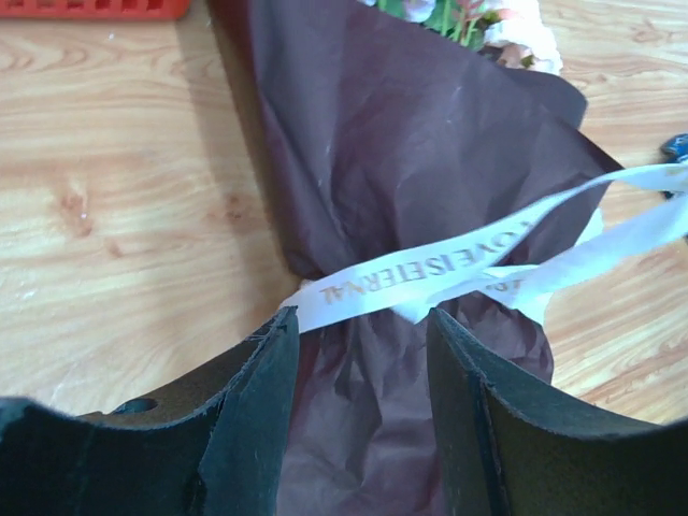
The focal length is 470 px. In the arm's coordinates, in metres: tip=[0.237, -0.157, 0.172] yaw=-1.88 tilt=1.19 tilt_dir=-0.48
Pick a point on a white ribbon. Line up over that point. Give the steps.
White ribbon: at (425, 274)
Going straight down, the gripper lands at: (256, 349)
Gap right in the image ≈ 0.039 m
Gap up in the image ≈ 0.023 m
Image right, in the arm's axes = (cos(yaw), sin(yaw)) = (cos(-1.88), sin(-1.88)) = (-0.304, -0.953)
Image up, in the arm's axes = (-sin(yaw), cos(yaw)) = (0.953, -0.304)
Move = gap right * image right + gap up * image up = 0.039 * (-0.304, -0.953) + 0.023 * (0.953, -0.304) = (0.010, -0.044) m
Target = tip + move = (0.237, -0.157) + (0.010, -0.044) = (0.247, -0.201) m
Distance to move = sqrt(0.010^2 + (-0.044)^2) = 0.045 m
Lined up before the move (within 0.02 m)? 0.045 >= 0.02, so no
